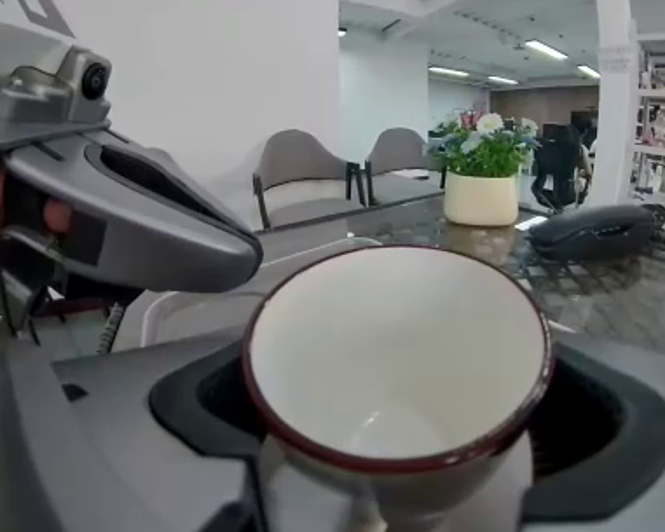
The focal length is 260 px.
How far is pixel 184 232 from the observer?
0.320 feet

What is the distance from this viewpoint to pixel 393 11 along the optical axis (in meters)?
2.21

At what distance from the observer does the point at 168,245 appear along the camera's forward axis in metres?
0.10

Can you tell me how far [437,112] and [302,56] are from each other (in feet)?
14.75

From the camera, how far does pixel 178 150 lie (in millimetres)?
1180

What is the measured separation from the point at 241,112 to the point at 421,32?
416.1 centimetres

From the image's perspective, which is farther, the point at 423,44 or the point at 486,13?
the point at 423,44

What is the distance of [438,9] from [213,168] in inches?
127.46

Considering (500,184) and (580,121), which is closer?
(500,184)

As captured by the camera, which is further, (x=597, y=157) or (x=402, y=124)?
(x=402, y=124)

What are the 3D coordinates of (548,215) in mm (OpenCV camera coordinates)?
(371, -72, 355)

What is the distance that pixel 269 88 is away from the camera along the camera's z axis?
3.879 ft

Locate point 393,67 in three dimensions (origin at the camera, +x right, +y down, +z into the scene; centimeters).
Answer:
(90.7, -335.0, 356.9)

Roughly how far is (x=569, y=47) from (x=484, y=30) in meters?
1.97

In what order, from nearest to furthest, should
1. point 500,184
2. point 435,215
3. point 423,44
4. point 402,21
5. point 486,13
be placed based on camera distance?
1. point 500,184
2. point 435,215
3. point 486,13
4. point 402,21
5. point 423,44

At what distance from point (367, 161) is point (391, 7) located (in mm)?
2706

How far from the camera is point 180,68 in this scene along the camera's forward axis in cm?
99.0

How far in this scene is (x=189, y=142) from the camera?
117.9 cm

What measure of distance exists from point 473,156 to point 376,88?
435.4 centimetres

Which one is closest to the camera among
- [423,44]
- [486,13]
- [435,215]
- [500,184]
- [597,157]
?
[500,184]

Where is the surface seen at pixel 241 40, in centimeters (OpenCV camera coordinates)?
(-51.9, -106.1, 101.9)

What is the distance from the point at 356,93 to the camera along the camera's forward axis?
3.62 meters

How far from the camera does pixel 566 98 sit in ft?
11.41
